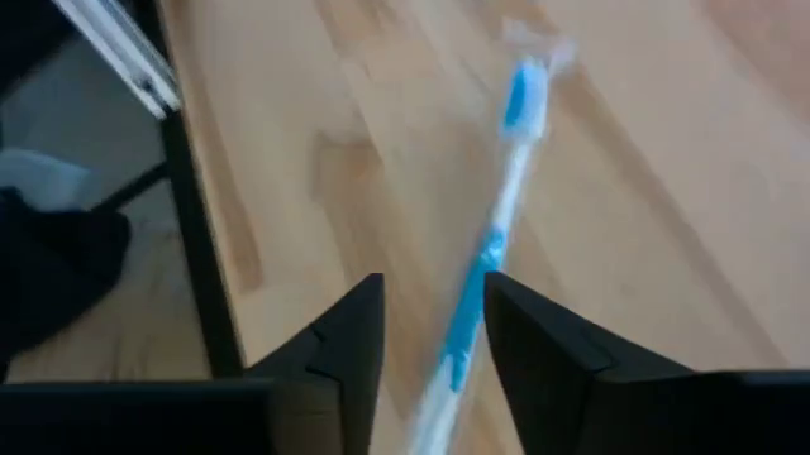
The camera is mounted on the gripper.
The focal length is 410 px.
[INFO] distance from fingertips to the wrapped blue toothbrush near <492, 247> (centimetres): 5.1
